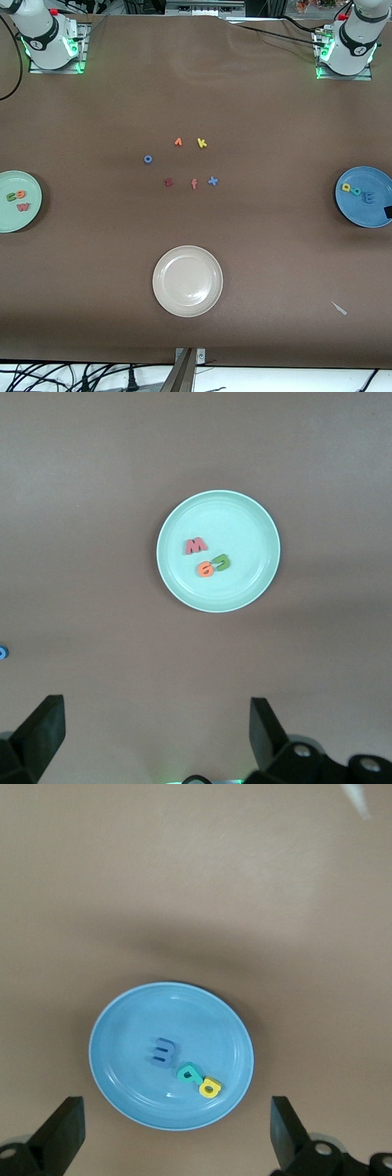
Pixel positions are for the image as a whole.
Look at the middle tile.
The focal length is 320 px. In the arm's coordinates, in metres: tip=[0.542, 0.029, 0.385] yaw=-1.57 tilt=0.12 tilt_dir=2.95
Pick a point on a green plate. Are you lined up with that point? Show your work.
Green plate: at (244, 522)
Going straight down, the gripper lands at: (177, 572)
Offset right in the image ≈ 0.110 m
Offset up in the image ≈ 0.081 m
Image right, in the arm's axes = (cos(yaw), sin(yaw)) = (cos(-1.57), sin(-1.57)) = (0.001, -1.000)
Image up, in the arm's axes = (-sin(yaw), cos(yaw)) = (1.000, 0.001)
Move = offset right × image right + offset up × image up = 0.110 × (0.001, -1.000) + 0.081 × (1.000, 0.001) = (0.081, -0.110) m
Goal = tip + move = (0.542, 0.029) + (0.081, -0.110) = (0.623, -0.081) m
Distance to move = √(0.081² + (-0.110)²) = 0.137 m
Lined up (within 0.02 m)? 0.137 ≥ 0.02, so no
